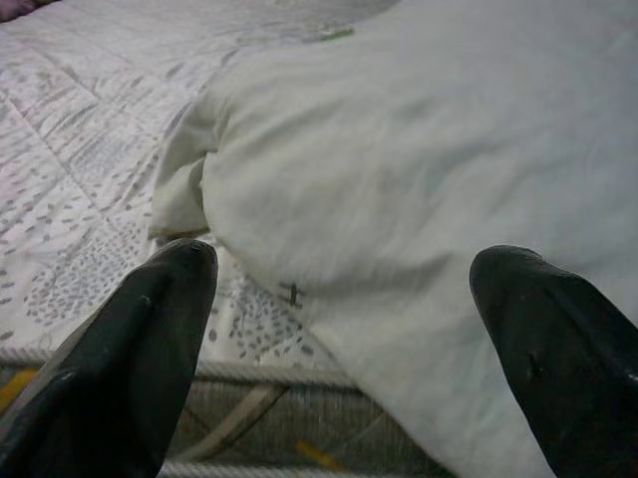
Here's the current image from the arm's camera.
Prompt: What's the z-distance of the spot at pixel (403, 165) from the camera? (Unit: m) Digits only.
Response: 0.20

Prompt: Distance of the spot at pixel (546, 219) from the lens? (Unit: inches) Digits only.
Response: 7

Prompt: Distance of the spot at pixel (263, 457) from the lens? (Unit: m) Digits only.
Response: 0.25

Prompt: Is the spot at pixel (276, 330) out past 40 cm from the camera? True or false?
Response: false

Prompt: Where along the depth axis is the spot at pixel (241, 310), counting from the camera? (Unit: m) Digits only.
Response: 0.27

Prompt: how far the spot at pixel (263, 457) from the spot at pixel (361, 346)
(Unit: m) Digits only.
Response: 0.10

